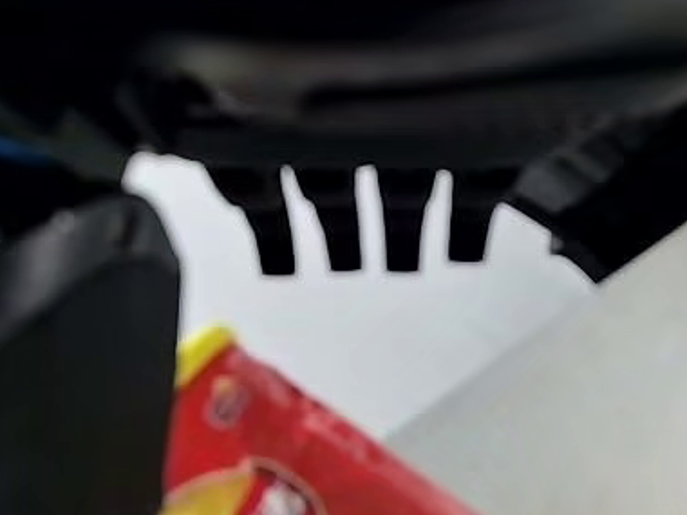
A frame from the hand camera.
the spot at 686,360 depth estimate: 32 cm.
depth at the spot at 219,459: 14 cm.
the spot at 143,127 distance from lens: 7 cm.
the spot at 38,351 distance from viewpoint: 6 cm.
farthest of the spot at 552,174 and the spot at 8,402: The spot at 552,174.
